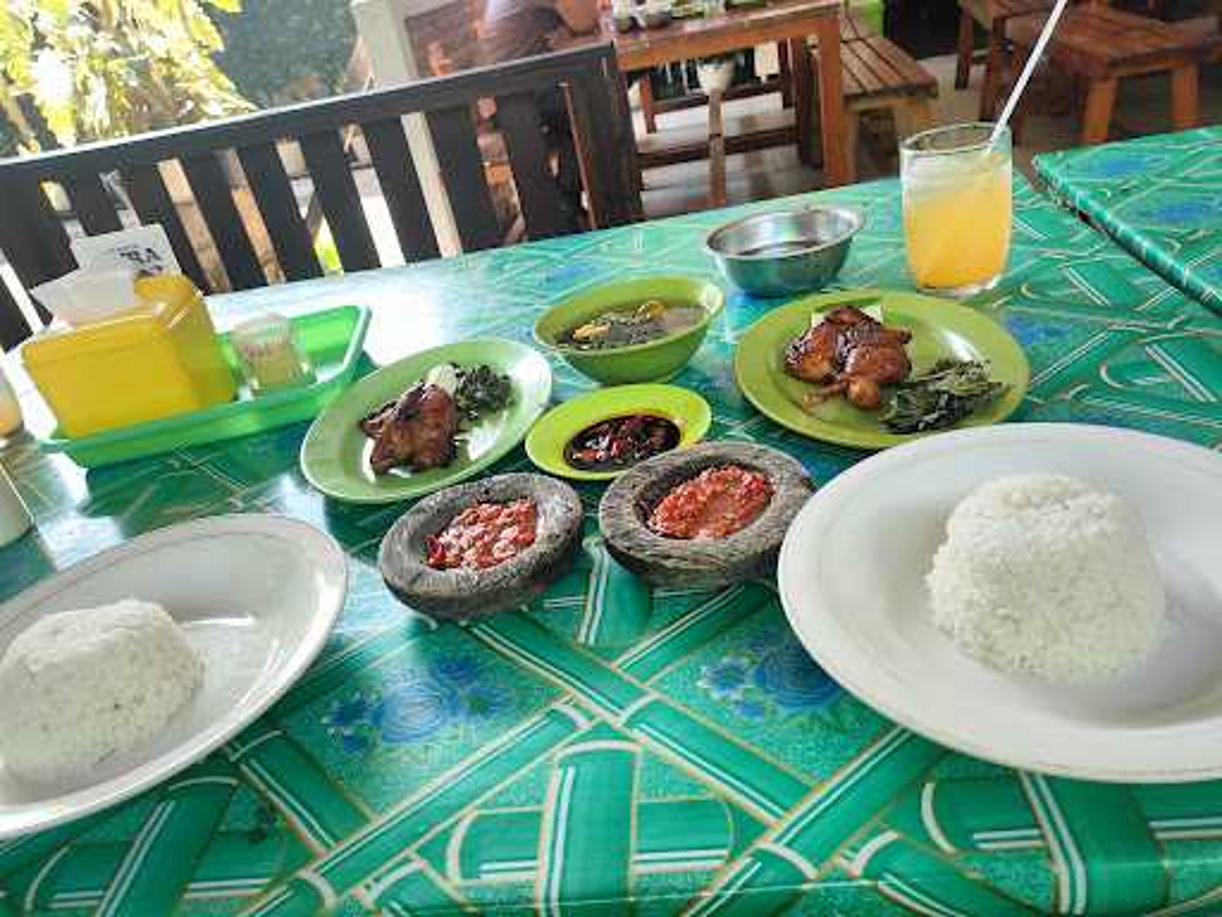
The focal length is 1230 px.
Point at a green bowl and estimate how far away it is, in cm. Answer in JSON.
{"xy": [636, 354], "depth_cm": 87.8}
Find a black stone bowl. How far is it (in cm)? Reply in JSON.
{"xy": [707, 550], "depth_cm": 68.0}
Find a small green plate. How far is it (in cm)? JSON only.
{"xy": [924, 352], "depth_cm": 88.2}
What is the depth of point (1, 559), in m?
0.88
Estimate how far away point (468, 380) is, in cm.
94.0
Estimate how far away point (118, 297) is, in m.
0.95
